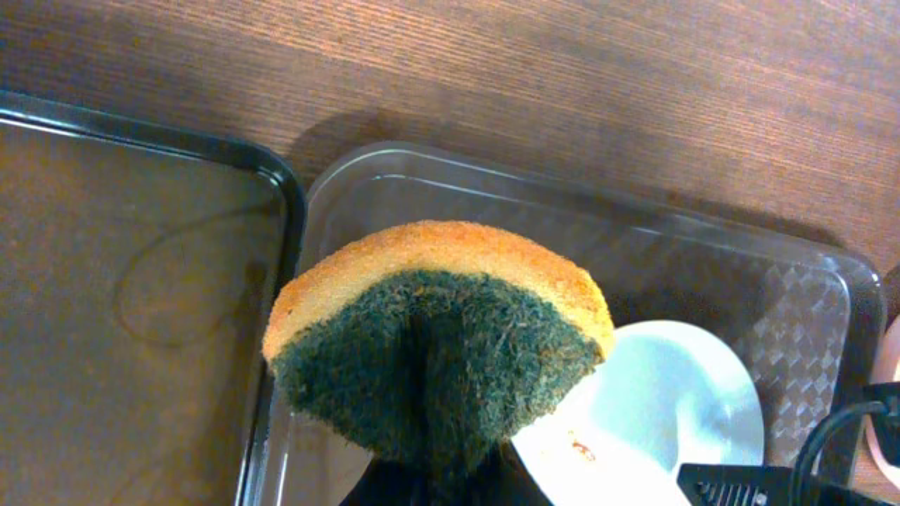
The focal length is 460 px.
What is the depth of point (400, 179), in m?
0.233
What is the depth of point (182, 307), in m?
0.207
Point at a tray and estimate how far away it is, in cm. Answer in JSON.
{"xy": [782, 294], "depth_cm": 32.1}
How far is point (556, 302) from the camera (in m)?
0.073
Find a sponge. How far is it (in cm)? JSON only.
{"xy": [439, 332], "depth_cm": 7.3}
